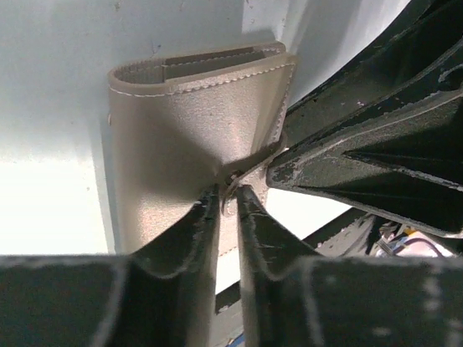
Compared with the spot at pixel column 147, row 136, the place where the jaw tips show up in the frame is lower.
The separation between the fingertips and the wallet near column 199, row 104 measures 5 cm.
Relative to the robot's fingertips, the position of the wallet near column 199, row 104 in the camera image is higher.
